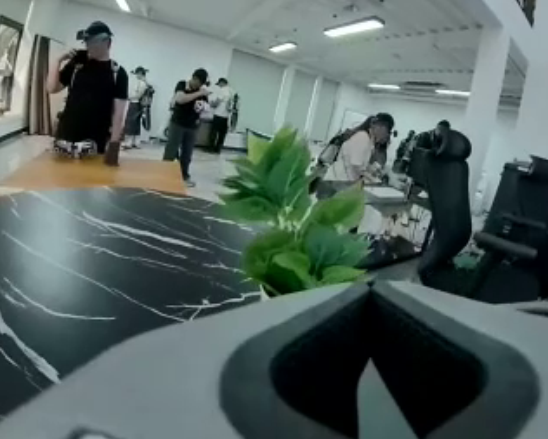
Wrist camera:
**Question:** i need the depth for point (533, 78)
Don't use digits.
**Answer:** one hundred seventy-four centimetres

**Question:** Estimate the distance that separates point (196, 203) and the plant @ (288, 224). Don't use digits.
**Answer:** forty-nine centimetres

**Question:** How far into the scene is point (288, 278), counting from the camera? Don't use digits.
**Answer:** twenty-nine centimetres

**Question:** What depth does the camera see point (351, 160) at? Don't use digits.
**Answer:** two hundred twelve centimetres

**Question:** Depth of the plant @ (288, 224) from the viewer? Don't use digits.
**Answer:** thirty-four centimetres

